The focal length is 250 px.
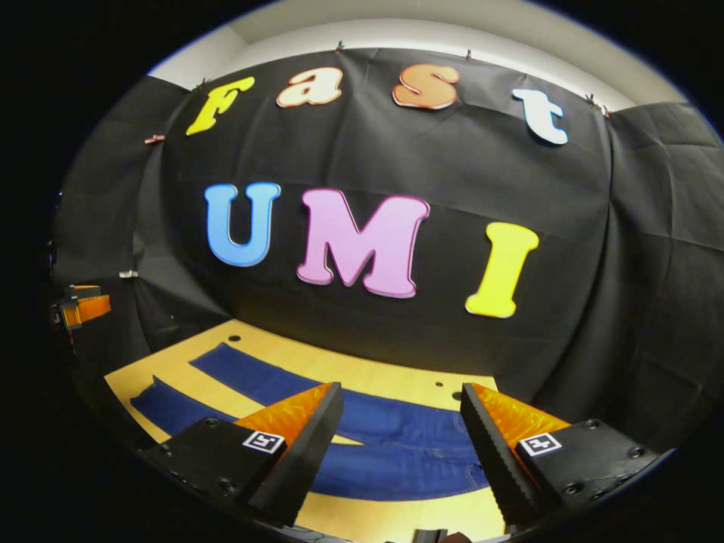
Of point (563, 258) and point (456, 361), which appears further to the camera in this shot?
point (456, 361)

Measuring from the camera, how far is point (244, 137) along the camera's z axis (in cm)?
66.2

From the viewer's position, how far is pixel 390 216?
624 millimetres

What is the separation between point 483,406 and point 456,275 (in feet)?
1.886

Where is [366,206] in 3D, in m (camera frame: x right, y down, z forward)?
(0.007, -0.201, 0.635)

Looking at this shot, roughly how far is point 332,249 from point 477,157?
1.643 feet

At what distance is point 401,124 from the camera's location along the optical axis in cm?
55.3

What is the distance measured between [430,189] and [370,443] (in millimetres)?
722

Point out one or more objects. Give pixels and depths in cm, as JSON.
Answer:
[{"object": "jeans", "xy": [384, 445], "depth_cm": 40.2}]

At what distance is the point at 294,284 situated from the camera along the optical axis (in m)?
0.761

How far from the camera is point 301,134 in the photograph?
24.24 inches

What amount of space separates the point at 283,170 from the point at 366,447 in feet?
2.822

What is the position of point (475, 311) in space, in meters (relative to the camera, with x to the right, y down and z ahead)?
(0.330, 0.135, 0.642)

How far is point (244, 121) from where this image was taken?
64.7cm

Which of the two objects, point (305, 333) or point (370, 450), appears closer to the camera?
point (370, 450)

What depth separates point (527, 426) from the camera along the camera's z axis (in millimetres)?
65

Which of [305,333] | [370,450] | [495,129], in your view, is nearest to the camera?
[370,450]

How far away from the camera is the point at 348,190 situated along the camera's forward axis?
63.7cm
